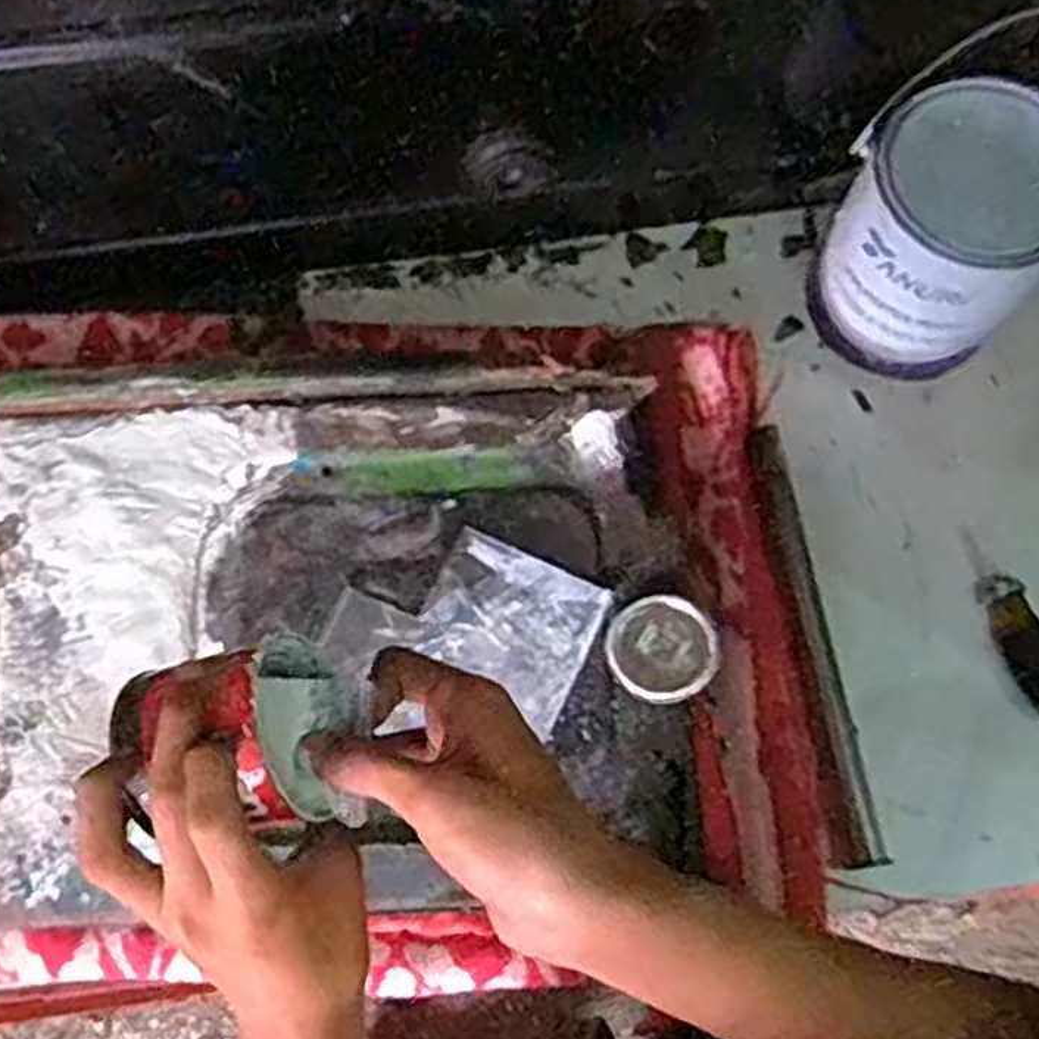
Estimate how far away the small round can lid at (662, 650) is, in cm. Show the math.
Edge pixels: (603, 650), (720, 650)
Physical size ≈ 7.9 cm
Size in the image = 720 − 603 = 117 px
Focal length ≈ 1060 px
Distance = focal length × physical size / size in the image = 1060 × 7.9 / 117 = 71.6 cm
